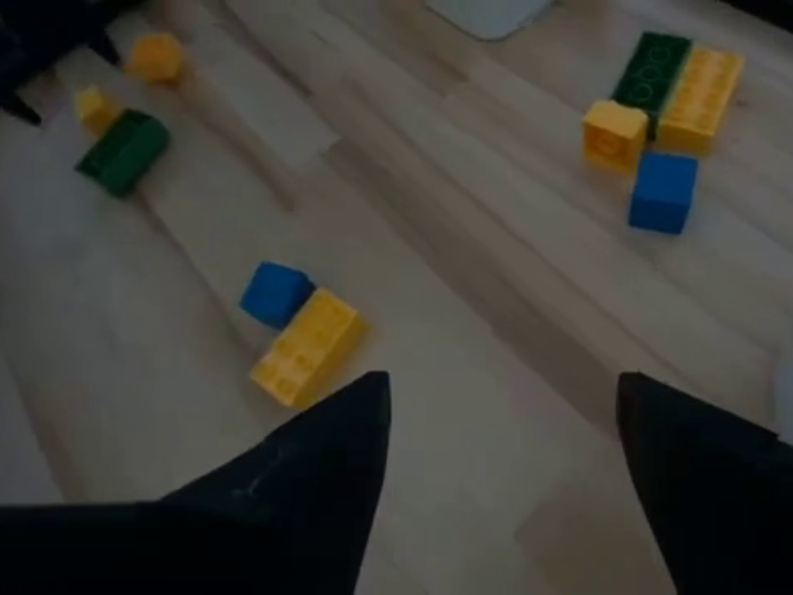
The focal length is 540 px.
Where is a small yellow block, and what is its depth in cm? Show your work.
Location: (318, 339)
Endpoints: (275, 395), (346, 306)
Size in the image = √((346 − 275)² + (395 − 306)²) = 114 px
Actual size ≈ 6.1 cm
Depth = focal length × actual size / size in the image = 540 × 6.1 / 114 = 28.9 cm
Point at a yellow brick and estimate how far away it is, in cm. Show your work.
Location: (615, 123)
Endpoints: (604, 164), (621, 107)
Size in the image = √((621 − 604)² + (164 − 107)²) = 59 px
Actual size ≈ 3.3 cm
Depth = focal length × actual size / size in the image = 540 × 3.3 / 59 = 30.2 cm
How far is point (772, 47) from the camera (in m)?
0.341
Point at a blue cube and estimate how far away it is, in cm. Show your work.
Location: (660, 207)
Endpoints: (656, 231), (669, 156)
Size in the image = √((669 − 656)² + (231 − 156)²) = 76 px
Actual size ≈ 4.0 cm
Depth = focal length × actual size / size in the image = 540 × 4.0 / 76 = 28.4 cm
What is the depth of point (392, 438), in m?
0.285
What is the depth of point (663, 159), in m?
0.288
